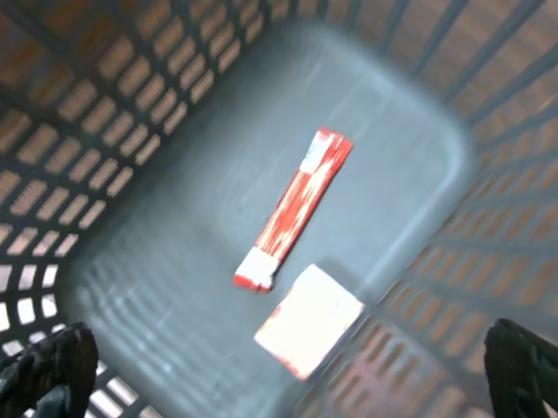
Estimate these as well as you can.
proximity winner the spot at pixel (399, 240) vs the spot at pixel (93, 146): The spot at pixel (93, 146)
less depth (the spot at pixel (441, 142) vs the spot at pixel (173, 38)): The spot at pixel (173, 38)
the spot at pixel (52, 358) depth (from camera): 7.6 centimetres
